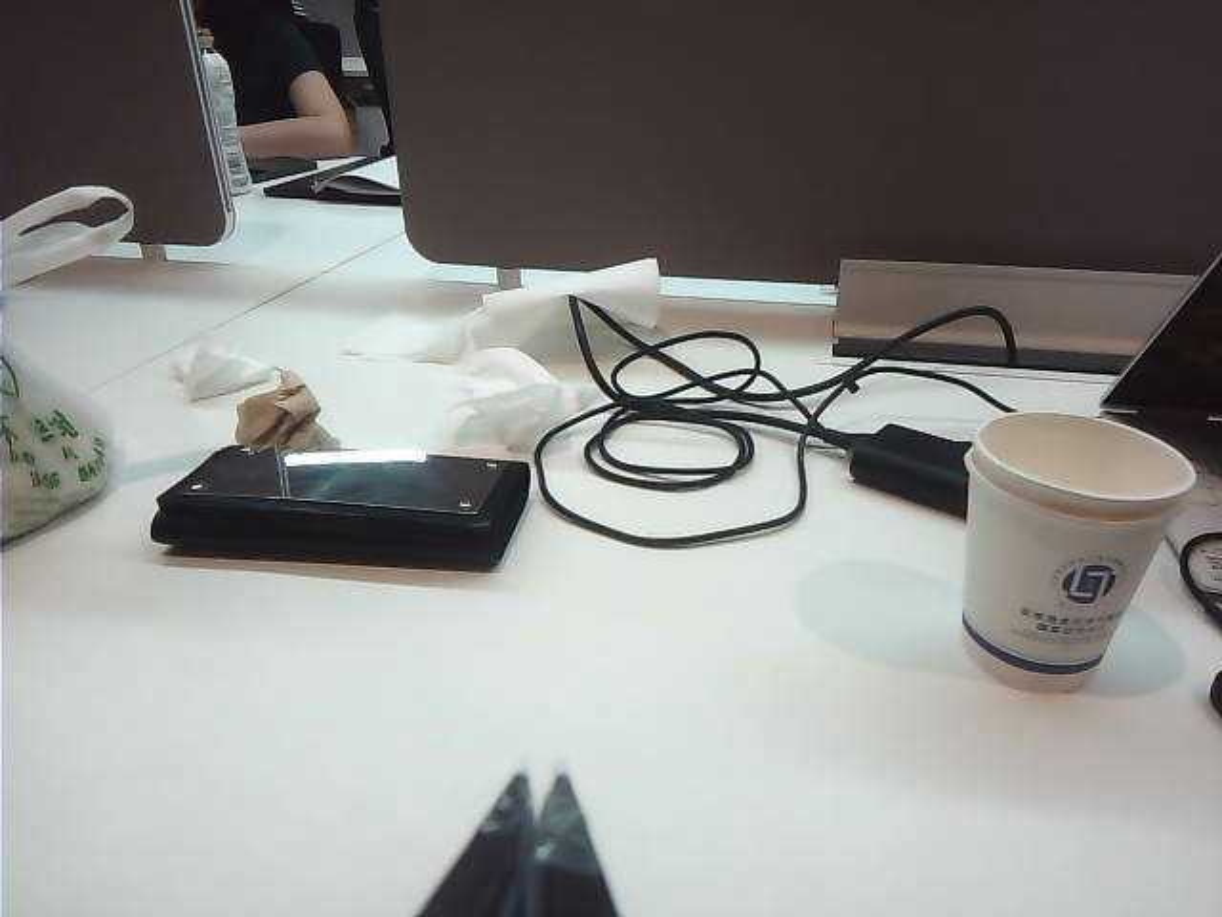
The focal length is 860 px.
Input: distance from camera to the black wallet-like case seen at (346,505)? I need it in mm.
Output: 429 mm
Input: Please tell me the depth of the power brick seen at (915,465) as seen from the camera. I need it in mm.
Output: 482 mm
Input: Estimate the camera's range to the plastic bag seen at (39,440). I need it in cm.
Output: 45.4 cm
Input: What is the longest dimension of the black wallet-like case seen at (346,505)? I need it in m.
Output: 0.180 m
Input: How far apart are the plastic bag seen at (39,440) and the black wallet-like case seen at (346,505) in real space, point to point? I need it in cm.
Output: 17.3 cm
